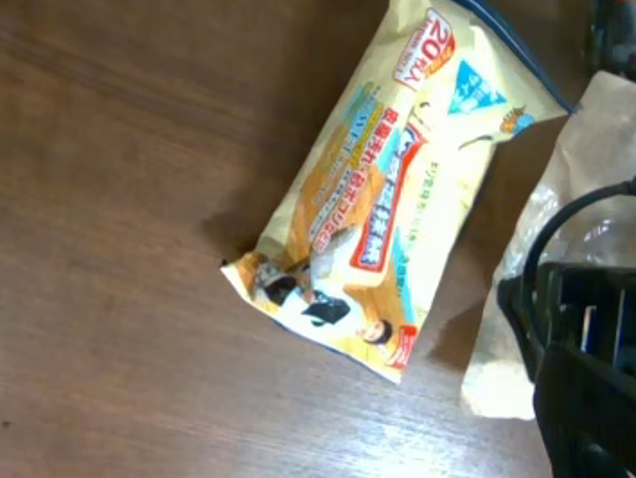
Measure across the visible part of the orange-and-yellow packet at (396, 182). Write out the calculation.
Actual size ≈ 19.5 cm
Endpoints: (308, 337), (493, 13)
Size in pixels = √((493 - 308)² + (337 - 13)²) = 373 px
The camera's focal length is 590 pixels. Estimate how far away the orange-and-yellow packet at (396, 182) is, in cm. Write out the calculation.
Distance = focal length · actual size / size in pixels = 590 · 19.5 / 373 = 30.8 cm
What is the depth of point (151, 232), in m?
0.334
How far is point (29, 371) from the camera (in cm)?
33.5
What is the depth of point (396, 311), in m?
0.327
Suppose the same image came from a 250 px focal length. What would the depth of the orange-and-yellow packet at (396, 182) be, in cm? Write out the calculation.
Distance = focal length · actual size / size in pixels = 250 · 19.5 / 373 = 13.1 cm
